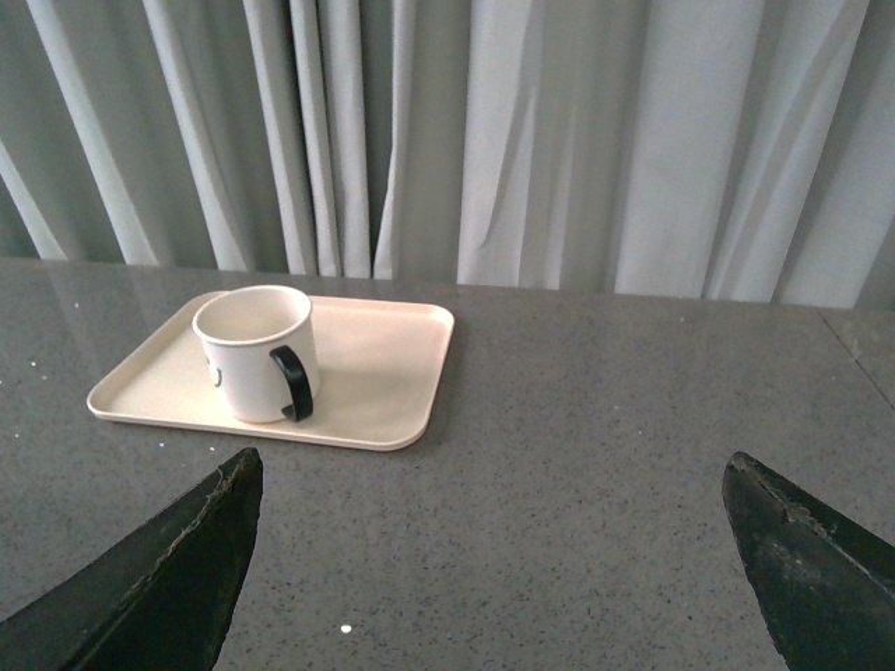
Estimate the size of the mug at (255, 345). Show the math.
Real size ≈ 12.2 cm
Edge pixels: (250, 286), (263, 421)
Size in the image = sqrt((263 - 250)^2 + (421 - 286)^2) = 136 px
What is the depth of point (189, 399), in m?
0.505
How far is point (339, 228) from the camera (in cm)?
69.0
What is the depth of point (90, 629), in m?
0.059
